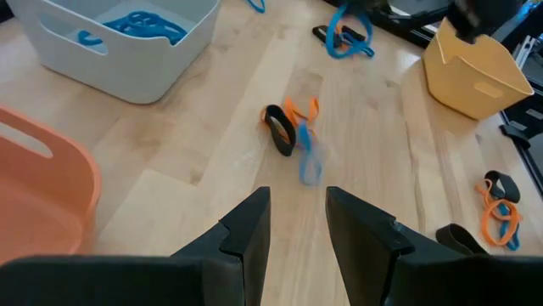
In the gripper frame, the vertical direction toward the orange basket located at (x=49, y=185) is down.
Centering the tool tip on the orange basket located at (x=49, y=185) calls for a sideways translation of 16.3cm left.
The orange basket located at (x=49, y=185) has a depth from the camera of 18.5cm.
